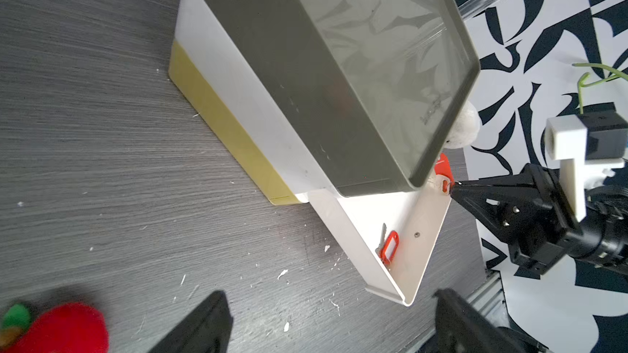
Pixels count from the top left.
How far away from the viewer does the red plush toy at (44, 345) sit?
169 mm
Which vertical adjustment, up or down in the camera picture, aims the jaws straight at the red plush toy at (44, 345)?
down
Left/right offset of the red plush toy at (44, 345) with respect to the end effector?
left 198 mm
